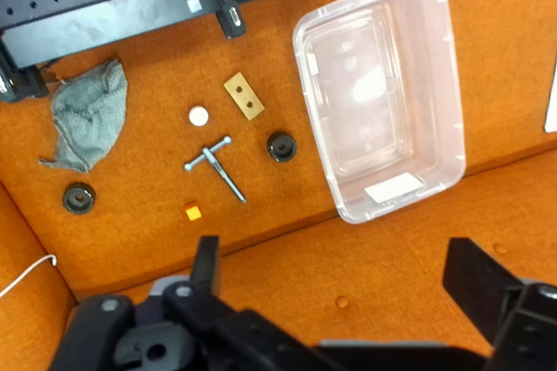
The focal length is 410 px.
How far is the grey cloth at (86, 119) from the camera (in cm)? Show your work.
Real size ~ 20.0 cm
Opposite edges: (76, 170), (97, 67)
Apparent size = sqrt((97 - 76)**2 + (170 - 67)**2) = 105 px
Distance = focal length * real size / apparent size = 410 * 20.0 / 105 = 78.1 cm
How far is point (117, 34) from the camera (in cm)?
46.7
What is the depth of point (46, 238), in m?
0.860
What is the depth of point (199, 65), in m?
0.777
